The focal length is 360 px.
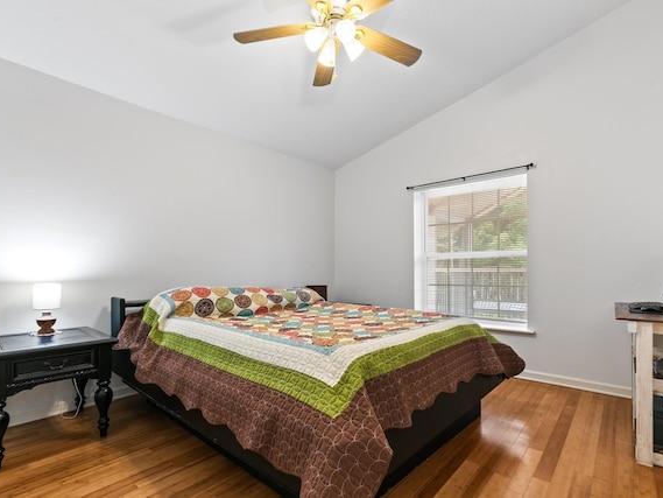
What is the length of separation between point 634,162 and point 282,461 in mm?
3265

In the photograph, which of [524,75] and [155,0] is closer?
[155,0]

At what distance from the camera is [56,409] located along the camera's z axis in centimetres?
262

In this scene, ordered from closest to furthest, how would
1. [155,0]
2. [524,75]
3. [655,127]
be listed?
[155,0] → [655,127] → [524,75]

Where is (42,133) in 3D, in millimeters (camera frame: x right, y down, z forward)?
(-2029, -812, 2571)

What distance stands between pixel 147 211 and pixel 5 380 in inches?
60.2

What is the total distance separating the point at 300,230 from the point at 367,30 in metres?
2.64

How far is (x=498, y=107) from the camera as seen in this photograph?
11.2ft

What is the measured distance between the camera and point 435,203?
3.97 metres

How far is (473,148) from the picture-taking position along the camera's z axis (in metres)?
3.57

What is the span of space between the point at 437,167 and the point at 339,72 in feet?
4.91

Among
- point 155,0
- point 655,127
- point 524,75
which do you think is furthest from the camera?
point 524,75

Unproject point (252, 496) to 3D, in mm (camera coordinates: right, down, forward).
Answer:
(-368, 1152, 1674)

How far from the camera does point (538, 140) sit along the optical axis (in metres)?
3.18

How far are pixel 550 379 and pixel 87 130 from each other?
4.34 meters

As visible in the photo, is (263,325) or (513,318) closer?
(263,325)

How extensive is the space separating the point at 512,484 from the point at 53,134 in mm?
3594

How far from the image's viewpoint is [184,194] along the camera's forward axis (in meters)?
3.33

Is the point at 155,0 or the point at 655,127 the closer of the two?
the point at 155,0

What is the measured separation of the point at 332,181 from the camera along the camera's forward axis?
15.8ft

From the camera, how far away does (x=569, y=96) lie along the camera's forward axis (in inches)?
119

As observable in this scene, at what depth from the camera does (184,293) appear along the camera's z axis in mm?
2699

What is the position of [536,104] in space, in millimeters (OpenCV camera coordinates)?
(1883, -1325, 3204)
